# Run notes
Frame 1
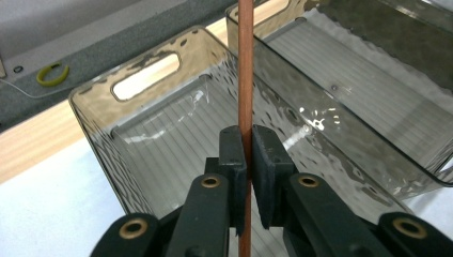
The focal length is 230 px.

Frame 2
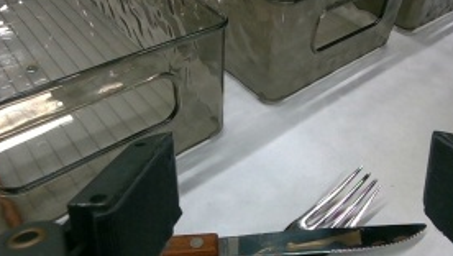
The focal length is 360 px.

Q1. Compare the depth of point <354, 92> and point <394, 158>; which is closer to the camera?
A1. Point <394, 158> is closer.

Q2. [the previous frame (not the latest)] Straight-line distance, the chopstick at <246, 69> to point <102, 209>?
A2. 22.6 centimeters

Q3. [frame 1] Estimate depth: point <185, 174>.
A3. It's 25.0 centimeters away.

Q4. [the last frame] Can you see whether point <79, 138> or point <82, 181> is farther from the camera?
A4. Point <79, 138> is the farther one.

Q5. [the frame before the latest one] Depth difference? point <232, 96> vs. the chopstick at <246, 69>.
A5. Point <232, 96> sits 20.1 centimeters further back.

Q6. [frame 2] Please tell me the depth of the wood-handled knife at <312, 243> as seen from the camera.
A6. 16.7 centimeters.

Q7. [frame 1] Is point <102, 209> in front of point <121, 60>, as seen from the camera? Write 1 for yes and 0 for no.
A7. 1

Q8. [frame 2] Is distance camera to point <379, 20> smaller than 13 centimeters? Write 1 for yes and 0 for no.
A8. 0

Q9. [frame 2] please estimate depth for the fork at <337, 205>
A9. Roughly 19.0 centimeters.

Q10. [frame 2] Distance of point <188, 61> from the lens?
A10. The depth is 17.5 centimeters.

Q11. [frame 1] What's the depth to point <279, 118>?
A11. Looks like 22.7 centimeters.

